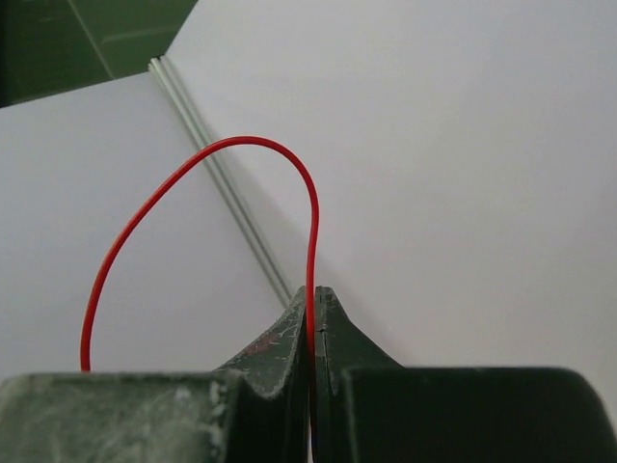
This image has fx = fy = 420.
**Question:** How far away does pixel (449, 315) sit from the point where this was shot?
**Answer:** About 66.6 centimeters

**Question:** Which sits closer to the camera, pixel (493, 377) or pixel (88, 241), in this frame?
**Answer:** Pixel (493, 377)

**Question:** Find the distance between pixel (295, 40) and the camera.
**Answer:** About 63.6 centimeters

**Question:** Need to know if pixel (113, 340) is further from the camera than pixel (93, 60).
**Answer:** No

**Question:** For this image, determine the depth of pixel (612, 26).
**Answer:** About 35.3 centimeters

